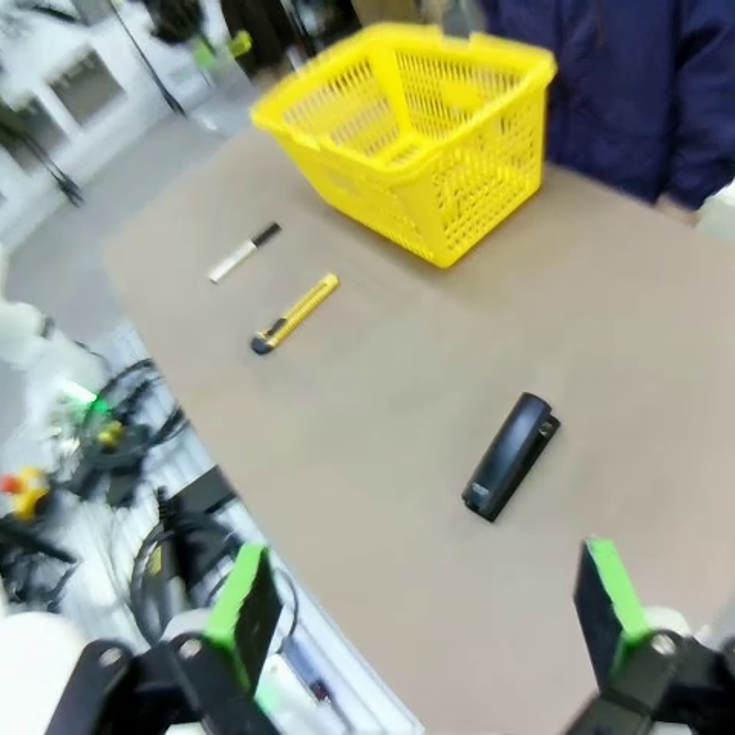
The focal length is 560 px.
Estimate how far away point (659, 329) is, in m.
0.552
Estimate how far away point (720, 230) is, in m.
1.709
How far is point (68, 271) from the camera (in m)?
2.968
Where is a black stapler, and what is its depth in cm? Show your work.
Pixel: (532, 424)
Opposite edges: (473, 511), (545, 403)
Size in pixels = sqrt((545 - 473)^2 + (511 - 403)^2) = 130 px
True size: about 11.6 cm
Depth = focal length * true size / size in pixels = 560 * 11.6 / 130 = 50.0 cm
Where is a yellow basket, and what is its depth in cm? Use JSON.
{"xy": [412, 126], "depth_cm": 83.3}
